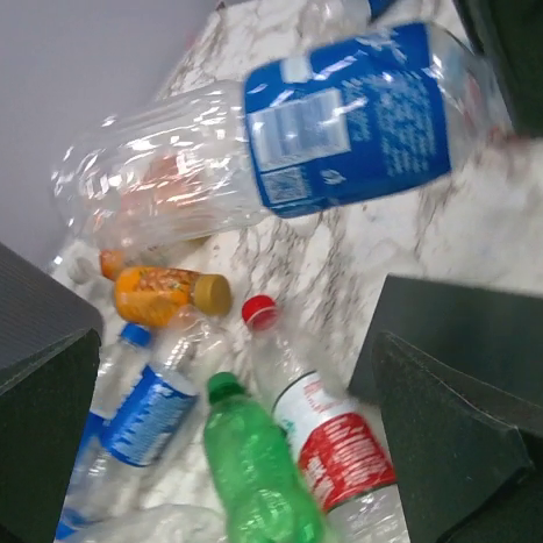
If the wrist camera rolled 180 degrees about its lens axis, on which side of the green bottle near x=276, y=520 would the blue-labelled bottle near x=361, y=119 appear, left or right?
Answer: Left
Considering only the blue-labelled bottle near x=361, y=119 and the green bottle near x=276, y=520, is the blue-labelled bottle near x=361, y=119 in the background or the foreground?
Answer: The foreground
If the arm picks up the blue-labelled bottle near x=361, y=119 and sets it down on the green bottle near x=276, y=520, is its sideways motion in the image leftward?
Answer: Yes
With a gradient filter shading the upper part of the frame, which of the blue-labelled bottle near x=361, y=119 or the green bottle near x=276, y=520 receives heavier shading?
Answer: The blue-labelled bottle
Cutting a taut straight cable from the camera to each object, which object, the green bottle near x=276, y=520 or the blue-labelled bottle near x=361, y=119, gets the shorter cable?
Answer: The blue-labelled bottle
